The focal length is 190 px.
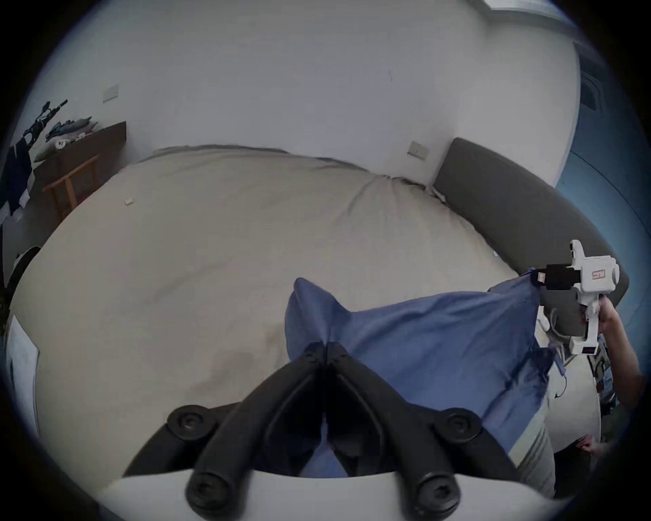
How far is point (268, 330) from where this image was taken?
0.25 meters

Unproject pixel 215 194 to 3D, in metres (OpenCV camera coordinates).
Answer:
(-0.319, -0.194, 0.479)

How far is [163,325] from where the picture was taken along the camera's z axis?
0.20 m

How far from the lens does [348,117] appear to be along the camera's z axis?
932 mm

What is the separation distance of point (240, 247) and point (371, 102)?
1.15m

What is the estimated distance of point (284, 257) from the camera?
0.36 meters

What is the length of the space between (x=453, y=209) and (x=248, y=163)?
4.213 feet

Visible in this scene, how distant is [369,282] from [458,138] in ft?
4.63

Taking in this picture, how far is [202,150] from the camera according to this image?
0.79 metres

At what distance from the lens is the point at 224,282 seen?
0.935 feet

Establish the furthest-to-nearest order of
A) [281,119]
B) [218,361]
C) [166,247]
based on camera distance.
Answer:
1. [281,119]
2. [166,247]
3. [218,361]

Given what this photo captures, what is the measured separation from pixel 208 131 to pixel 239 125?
0.20 m

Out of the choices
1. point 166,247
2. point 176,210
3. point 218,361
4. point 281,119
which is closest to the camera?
point 218,361

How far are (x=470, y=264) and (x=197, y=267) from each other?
802 mm

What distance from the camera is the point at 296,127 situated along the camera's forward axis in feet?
3.06

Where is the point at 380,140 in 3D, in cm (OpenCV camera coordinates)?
(35.1, -78.3, 105.7)

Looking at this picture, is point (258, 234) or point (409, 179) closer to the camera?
point (258, 234)

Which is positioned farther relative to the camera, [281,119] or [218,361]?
[281,119]

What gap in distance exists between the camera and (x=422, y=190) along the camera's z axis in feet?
4.02

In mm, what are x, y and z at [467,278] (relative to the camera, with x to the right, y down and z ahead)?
(439, 54, 491)

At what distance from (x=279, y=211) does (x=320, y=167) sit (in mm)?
564

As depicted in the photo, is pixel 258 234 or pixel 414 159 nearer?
pixel 258 234

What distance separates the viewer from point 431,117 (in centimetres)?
95.0
